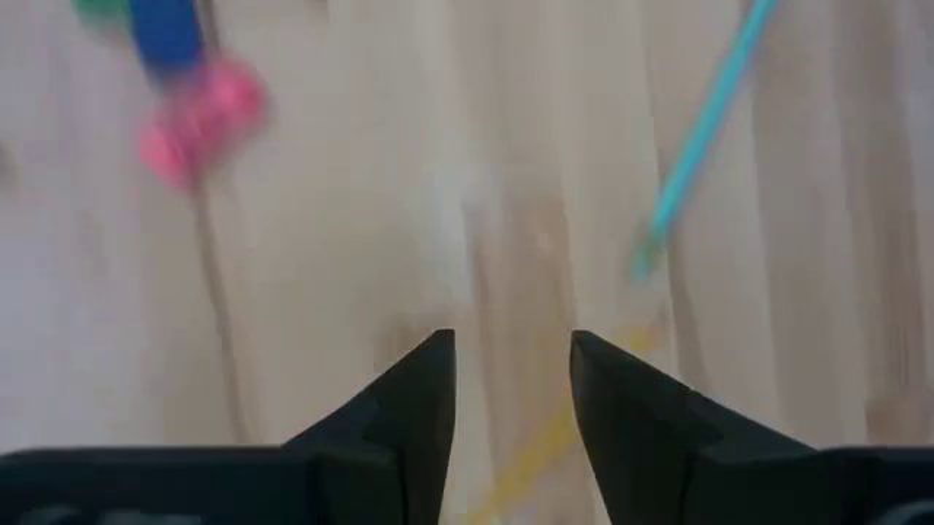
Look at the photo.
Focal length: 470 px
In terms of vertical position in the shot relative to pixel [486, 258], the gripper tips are further down.
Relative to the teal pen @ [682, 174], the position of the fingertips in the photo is lower.
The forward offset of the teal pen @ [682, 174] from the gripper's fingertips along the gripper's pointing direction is 111 mm.
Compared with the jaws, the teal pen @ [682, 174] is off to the right.
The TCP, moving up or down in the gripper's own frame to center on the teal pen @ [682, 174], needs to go 23 mm up.
